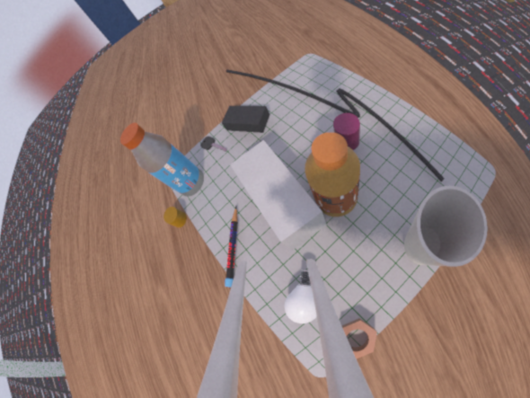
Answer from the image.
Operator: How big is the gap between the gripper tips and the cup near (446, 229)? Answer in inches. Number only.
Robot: 7.7
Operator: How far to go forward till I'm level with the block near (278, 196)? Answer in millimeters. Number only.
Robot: 117
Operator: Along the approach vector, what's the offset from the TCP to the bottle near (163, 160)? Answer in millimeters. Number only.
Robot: 156
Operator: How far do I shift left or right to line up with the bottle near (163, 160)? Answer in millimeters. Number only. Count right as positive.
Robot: -135
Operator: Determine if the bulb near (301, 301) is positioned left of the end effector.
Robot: no
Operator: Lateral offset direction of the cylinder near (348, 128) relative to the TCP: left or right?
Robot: right
